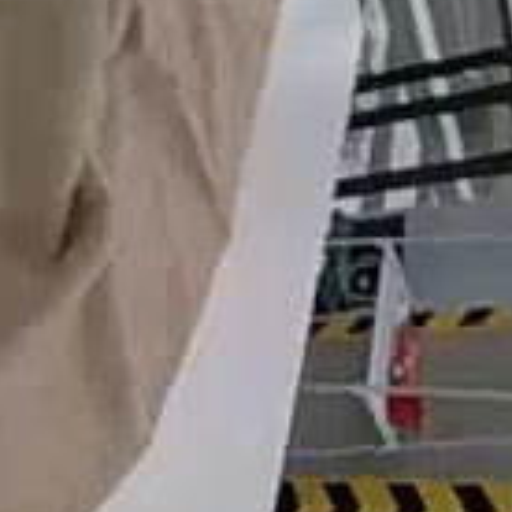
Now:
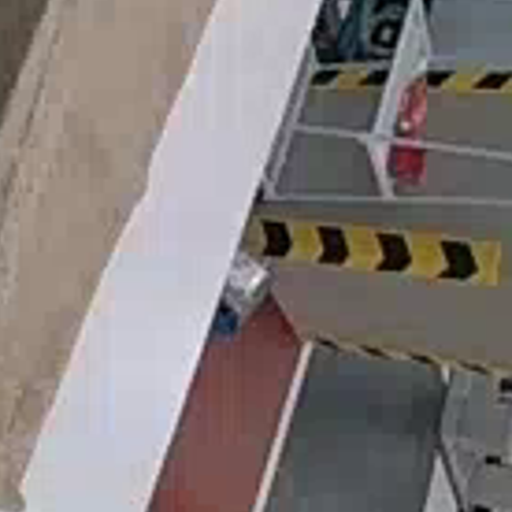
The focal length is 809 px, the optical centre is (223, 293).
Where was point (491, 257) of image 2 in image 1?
[510, 498]
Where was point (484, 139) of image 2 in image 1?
[477, 376]
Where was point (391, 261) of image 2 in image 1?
out of view
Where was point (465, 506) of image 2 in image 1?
out of view
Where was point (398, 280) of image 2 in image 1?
out of view
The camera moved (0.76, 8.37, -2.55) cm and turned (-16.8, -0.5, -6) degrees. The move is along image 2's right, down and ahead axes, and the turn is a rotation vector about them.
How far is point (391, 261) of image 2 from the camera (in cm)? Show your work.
Match in image 1: out of view, so can't triangulate
Depth ≈ 240.1 cm
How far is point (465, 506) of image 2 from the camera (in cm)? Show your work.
Match in image 1: out of view, so can't triangulate
Depth ≈ 829.7 cm
